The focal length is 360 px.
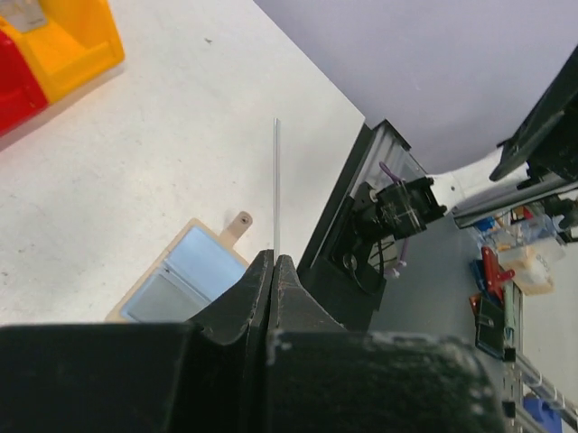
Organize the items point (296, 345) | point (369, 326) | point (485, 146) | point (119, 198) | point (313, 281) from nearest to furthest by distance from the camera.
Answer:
point (296, 345), point (119, 198), point (313, 281), point (369, 326), point (485, 146)

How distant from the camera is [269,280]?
0.109 metres

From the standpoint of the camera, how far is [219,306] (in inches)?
3.53

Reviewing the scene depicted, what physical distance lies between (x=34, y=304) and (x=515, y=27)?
0.783 metres

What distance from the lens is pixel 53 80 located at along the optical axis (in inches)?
14.37

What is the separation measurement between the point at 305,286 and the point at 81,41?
0.432m

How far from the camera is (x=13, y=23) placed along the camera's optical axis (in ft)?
1.284

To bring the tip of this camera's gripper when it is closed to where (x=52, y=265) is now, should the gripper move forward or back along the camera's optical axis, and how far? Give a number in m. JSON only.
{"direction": "forward", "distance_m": 0.196}

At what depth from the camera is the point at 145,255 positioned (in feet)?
1.317

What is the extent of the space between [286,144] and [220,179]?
153 millimetres

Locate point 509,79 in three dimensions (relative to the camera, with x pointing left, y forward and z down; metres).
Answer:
(-0.410, 0.646, -0.259)

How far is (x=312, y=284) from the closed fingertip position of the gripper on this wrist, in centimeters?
39.2

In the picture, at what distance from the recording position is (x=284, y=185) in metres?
0.563

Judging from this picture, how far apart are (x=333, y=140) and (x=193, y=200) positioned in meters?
0.326

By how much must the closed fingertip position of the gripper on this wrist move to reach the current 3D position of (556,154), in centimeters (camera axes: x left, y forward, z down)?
(-23.5, 15.0, -7.3)

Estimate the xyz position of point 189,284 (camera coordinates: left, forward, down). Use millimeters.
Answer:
(114, 415, 75)

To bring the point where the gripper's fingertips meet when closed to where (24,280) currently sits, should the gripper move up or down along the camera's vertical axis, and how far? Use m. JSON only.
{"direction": "down", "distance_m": 0.040}

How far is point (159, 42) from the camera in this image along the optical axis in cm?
51.5

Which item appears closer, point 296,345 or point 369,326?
point 296,345

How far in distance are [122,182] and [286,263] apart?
0.350 metres

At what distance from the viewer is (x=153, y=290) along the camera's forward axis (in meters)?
0.390

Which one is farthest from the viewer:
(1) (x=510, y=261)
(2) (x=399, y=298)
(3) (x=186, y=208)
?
(1) (x=510, y=261)

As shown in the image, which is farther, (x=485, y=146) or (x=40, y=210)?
(x=485, y=146)

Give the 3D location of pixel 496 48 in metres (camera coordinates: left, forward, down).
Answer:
(-0.369, 0.619, -0.304)

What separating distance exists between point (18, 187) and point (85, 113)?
11.7 centimetres

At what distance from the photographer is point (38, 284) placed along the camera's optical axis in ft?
1.096
